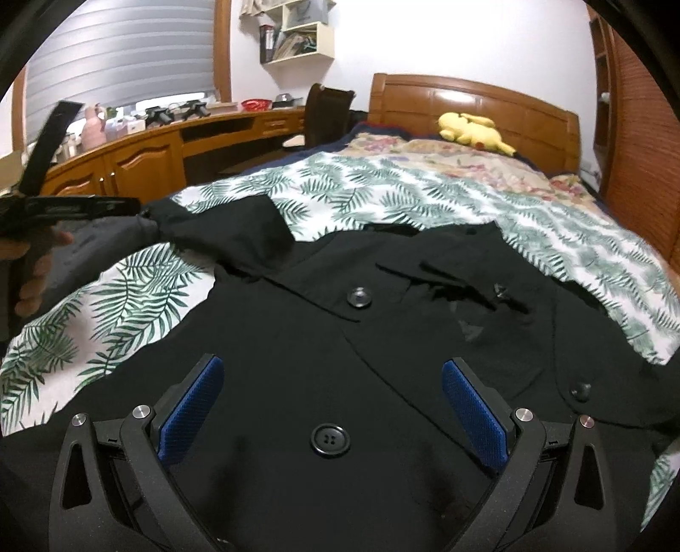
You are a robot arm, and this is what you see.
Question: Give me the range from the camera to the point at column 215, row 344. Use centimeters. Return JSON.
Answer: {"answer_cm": 18.3}

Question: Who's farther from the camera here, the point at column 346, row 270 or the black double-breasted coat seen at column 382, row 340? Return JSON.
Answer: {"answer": "point at column 346, row 270"}

